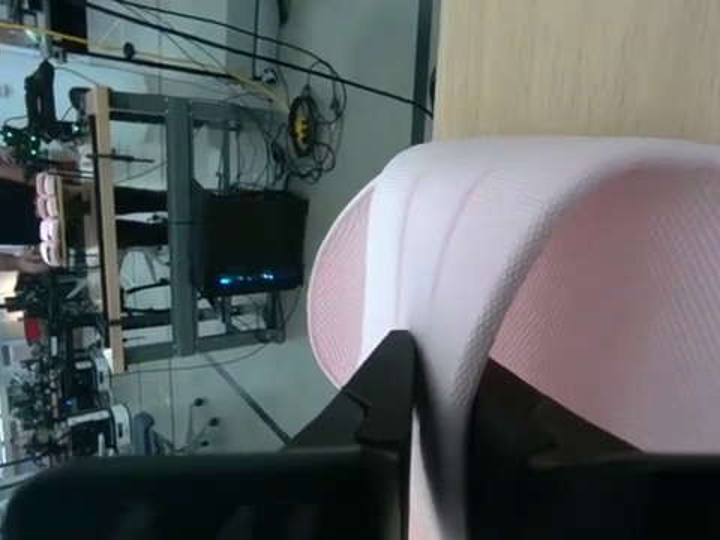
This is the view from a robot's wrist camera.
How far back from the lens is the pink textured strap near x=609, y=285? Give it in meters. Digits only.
0.124
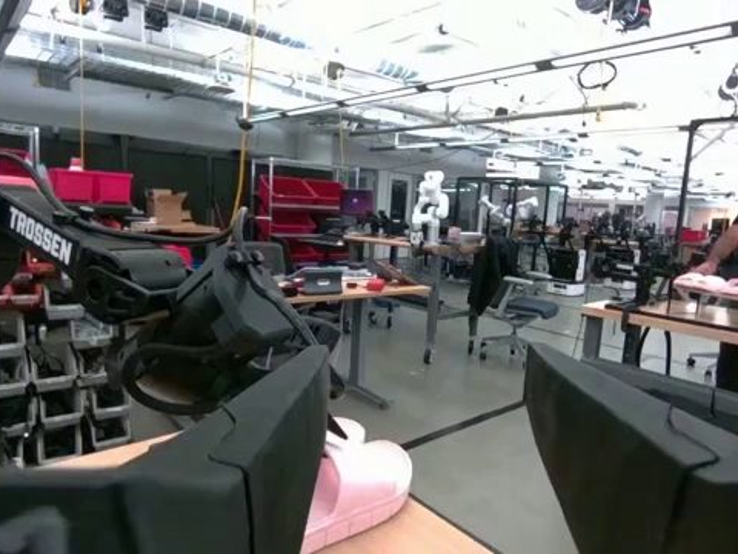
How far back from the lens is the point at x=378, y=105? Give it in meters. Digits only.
5.732
